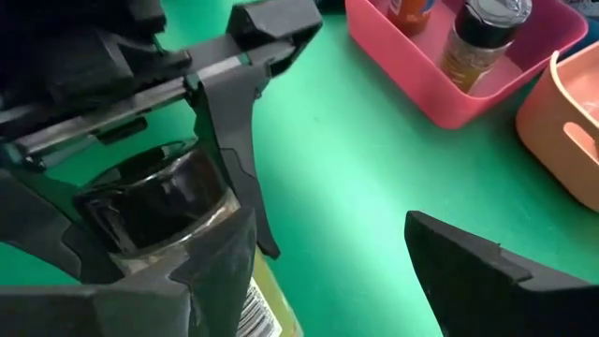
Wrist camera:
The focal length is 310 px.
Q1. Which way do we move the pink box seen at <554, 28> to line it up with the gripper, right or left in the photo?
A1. left

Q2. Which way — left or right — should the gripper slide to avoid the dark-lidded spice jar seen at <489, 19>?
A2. left

